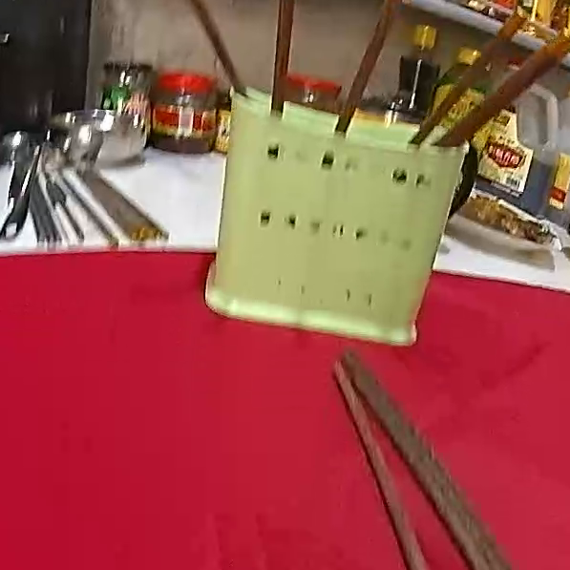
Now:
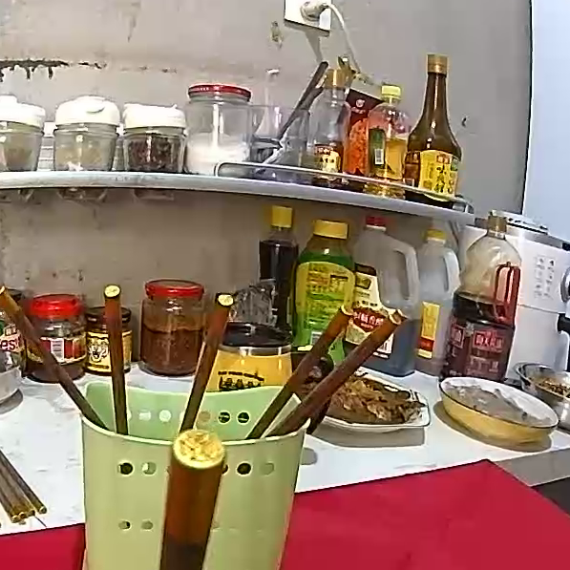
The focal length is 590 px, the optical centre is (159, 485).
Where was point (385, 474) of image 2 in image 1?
[517, 279]
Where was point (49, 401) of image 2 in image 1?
[173, 166]
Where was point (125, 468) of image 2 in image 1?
[274, 152]
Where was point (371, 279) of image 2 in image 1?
[511, 116]
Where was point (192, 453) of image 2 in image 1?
moved
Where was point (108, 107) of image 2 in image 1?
out of view
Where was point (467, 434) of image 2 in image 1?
out of view
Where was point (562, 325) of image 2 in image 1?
out of view
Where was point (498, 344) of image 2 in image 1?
out of view
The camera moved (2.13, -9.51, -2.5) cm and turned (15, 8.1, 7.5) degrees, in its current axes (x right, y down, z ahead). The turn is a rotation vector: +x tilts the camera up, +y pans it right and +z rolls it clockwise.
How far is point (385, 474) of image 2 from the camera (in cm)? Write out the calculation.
Same point in image 1: (517, 279)
Lens distortion: too large to triangulate
Depth by eye ≈ 59.9 cm
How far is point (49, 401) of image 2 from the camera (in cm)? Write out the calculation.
Same point in image 1: (173, 166)
Lens distortion: too large to triangulate
Depth by eye ≈ 73.9 cm
